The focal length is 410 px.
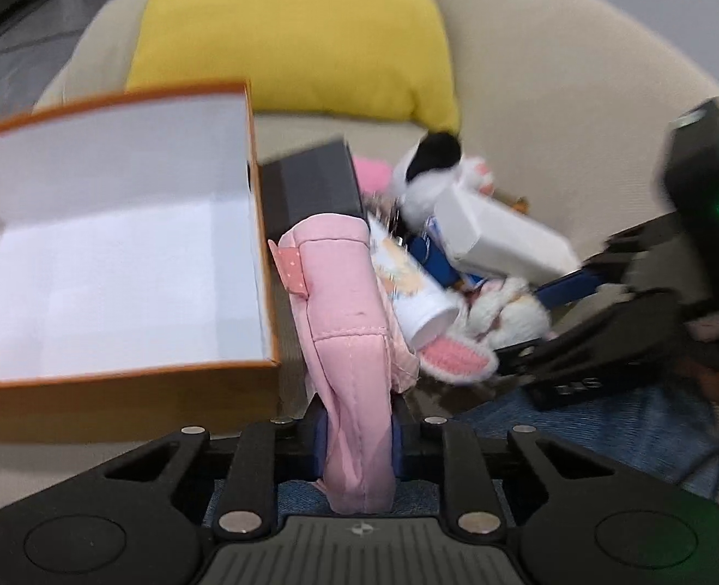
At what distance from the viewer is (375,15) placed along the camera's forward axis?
18.65 inches

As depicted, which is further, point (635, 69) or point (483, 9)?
point (483, 9)

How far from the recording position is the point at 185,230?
13.30 inches

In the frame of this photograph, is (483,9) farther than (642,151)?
Yes

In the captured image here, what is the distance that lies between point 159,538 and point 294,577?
0.02 meters

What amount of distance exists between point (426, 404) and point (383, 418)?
0.609ft

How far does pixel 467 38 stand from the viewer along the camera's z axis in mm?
509

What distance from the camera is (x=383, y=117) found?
530 millimetres

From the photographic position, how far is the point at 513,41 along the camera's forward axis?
43.1 cm

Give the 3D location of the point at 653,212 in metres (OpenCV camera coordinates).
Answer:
(0.261, -0.074, 0.284)

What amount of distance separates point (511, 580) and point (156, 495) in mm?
62

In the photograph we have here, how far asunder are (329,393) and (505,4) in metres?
0.59

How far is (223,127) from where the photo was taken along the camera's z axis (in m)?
0.31

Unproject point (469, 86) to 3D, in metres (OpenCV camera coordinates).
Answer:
(0.157, -0.295, 0.508)

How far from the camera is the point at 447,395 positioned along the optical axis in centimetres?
29.9

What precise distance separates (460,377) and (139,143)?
310 millimetres

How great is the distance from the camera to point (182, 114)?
285mm

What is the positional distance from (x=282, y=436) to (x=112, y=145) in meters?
0.31

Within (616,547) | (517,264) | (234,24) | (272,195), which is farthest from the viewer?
(234,24)

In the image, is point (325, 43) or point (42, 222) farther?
point (325, 43)

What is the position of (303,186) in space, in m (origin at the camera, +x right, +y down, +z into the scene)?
(-0.044, -0.084, 0.310)

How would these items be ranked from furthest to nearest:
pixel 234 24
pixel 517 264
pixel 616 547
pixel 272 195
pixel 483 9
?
pixel 483 9 → pixel 234 24 → pixel 272 195 → pixel 517 264 → pixel 616 547

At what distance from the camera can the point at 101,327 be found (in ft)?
0.90
